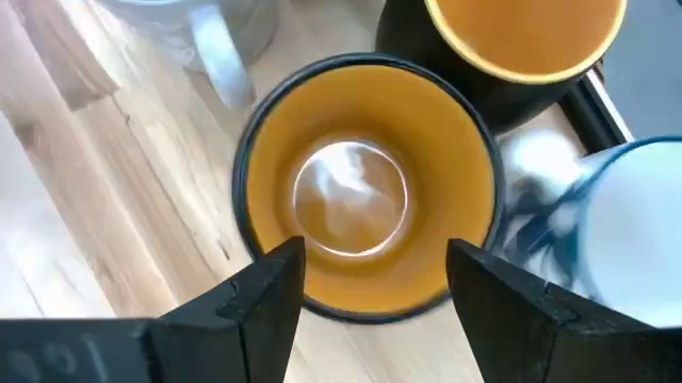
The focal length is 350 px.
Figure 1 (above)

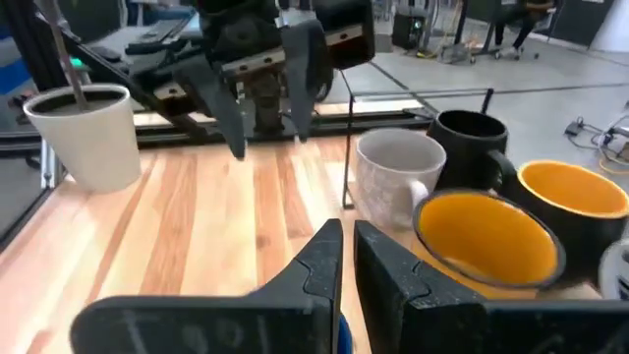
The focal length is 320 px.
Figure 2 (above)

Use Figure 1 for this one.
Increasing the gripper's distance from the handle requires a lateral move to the right.
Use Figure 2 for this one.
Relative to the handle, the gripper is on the left.
